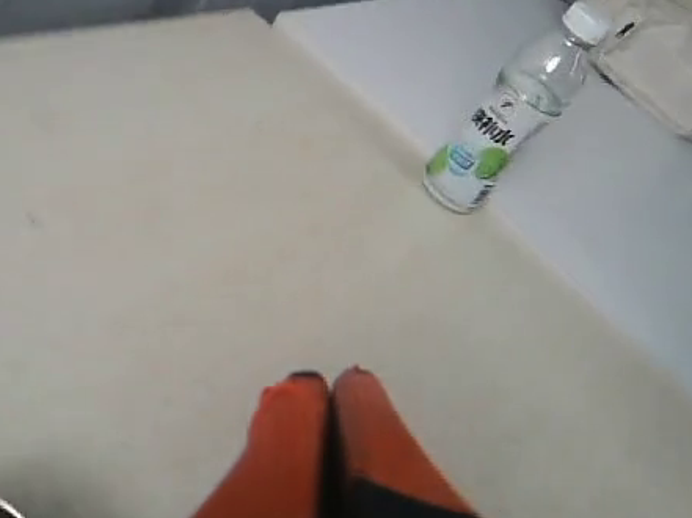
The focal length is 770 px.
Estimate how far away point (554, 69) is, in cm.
69.1
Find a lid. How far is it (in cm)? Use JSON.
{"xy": [590, 24], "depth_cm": 68.2}
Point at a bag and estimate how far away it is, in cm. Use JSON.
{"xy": [684, 47], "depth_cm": 133.4}
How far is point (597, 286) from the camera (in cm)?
82.2
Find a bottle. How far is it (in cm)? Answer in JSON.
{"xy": [537, 83], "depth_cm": 69.2}
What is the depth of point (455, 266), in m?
0.715
